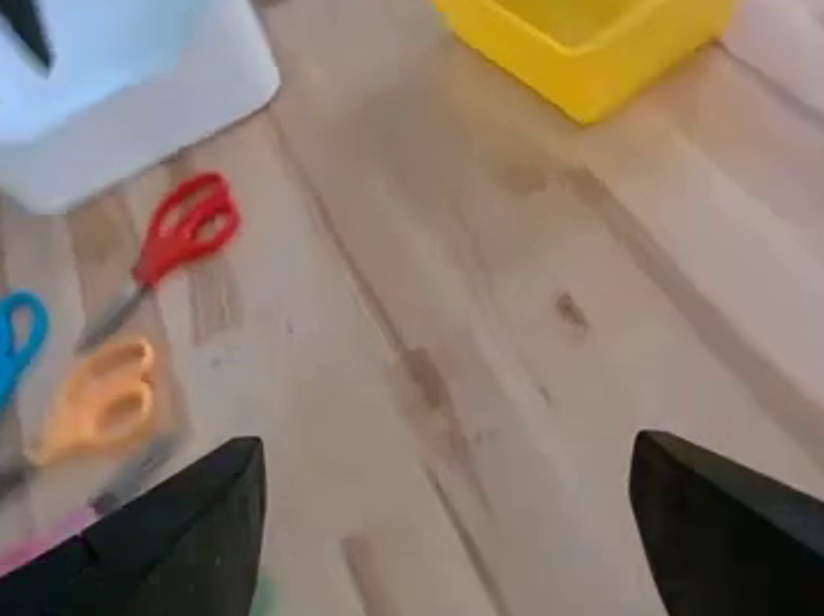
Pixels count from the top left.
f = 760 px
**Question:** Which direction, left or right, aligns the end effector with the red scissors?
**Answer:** left

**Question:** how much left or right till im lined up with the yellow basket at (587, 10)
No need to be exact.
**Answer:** 9cm right

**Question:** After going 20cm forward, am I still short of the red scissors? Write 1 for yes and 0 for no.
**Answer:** 1

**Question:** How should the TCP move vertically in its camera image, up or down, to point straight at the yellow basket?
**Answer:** up

